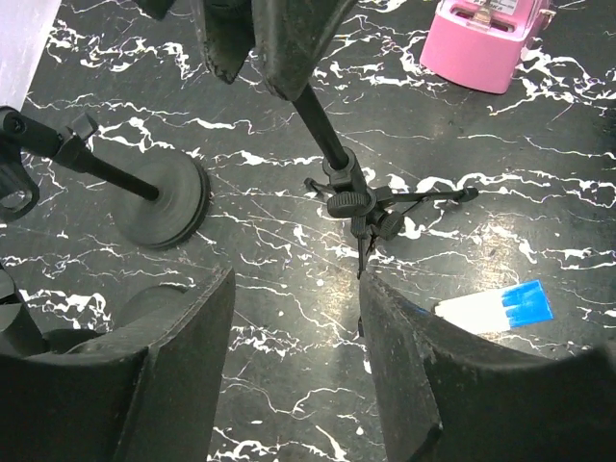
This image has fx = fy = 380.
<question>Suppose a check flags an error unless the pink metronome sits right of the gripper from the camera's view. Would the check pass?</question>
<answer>yes</answer>
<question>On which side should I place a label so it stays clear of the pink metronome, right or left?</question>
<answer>left</answer>
